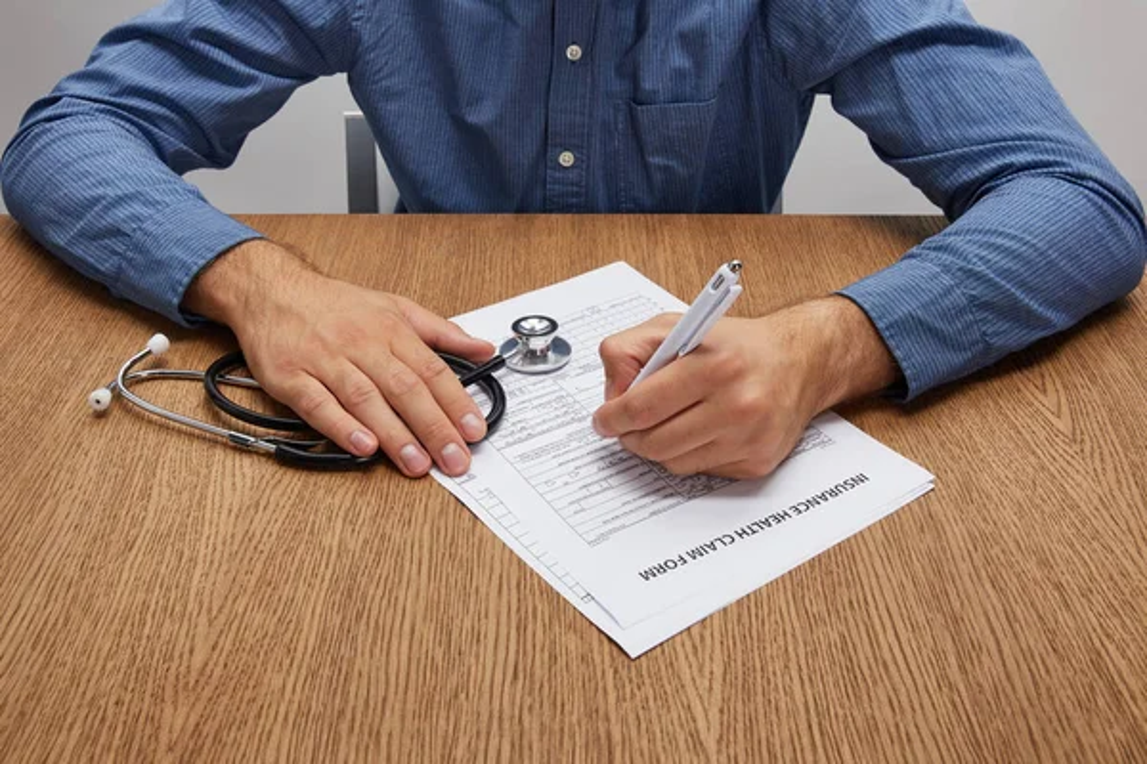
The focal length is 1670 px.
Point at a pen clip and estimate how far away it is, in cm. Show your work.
Position in the image: (710, 321)
Opposite edges: (679, 356), (738, 285)
Span in pixels = √((738 − 679)² + (356 − 285)²) = 92 px
Actual span ≈ 5.1 cm
Depth = focal length × actual span ÷ span in pixels = 1670 × 5.1 ÷ 92 = 92.6 cm
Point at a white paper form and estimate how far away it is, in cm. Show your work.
Position in the image: (639, 501)
Opposite edges: (501, 428), (826, 547)
Span in pixels = √((826 − 501)² + (547 − 428)²) = 346 px
Actual span ≈ 19.2 cm
Depth = focal length × actual span ÷ span in pixels = 1670 × 19.2 ÷ 346 = 92.7 cm
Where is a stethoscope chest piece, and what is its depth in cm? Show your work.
Position in the image: (536, 346)
Opposite edges: (503, 342), (572, 350)
Span in pixels = √((572 − 503)² + (350 − 342)²) = 69 px
Actual span ≈ 4.3 cm
Depth = focal length × actual span ÷ span in pixels = 1670 × 4.3 ÷ 69 = 104.1 cm
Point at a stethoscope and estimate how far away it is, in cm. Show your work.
Position in the image: (322, 453)
Opposite edges: (96, 411), (566, 361)
Span in pixels = √((566 − 96)² + (411 − 361)²) = 473 px
Actual span ≈ 29.0 cm
Depth = focal length × actual span ÷ span in pixels = 1670 × 29.0 ÷ 473 = 102.4 cm
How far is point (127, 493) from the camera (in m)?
0.923
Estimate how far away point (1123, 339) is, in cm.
108.3
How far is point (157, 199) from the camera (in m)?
1.108
